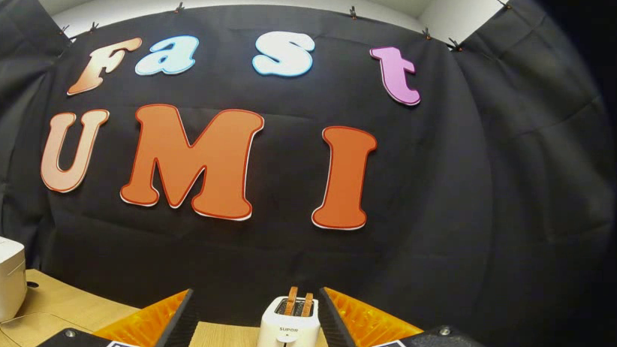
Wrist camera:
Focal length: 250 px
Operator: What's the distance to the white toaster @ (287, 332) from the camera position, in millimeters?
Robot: I'd estimate 360 mm.
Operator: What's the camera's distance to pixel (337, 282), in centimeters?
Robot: Roughly 59.9 cm.
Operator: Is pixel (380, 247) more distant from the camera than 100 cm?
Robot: no
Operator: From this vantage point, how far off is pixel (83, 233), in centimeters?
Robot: Around 44.7 cm.
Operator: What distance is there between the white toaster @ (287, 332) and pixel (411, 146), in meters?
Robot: It's about 0.670 m.
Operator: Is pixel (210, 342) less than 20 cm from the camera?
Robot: no
